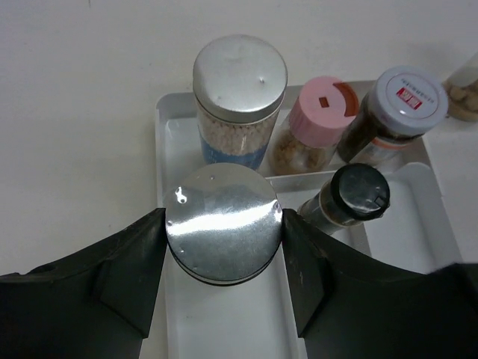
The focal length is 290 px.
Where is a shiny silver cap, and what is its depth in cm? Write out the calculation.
Pixel: (225, 212)
Opposite edges: (223, 163), (223, 284)
Apparent span = 284 - 163 = 121 px
Actual span ≈ 5.9 cm
Depth = focal length * actual span / apparent span = 290 * 5.9 / 121 = 14.1 cm
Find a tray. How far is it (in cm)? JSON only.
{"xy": [244, 321], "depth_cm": 26.5}
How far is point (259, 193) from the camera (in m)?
0.144
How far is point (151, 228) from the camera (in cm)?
12.1
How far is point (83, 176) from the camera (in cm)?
30.6
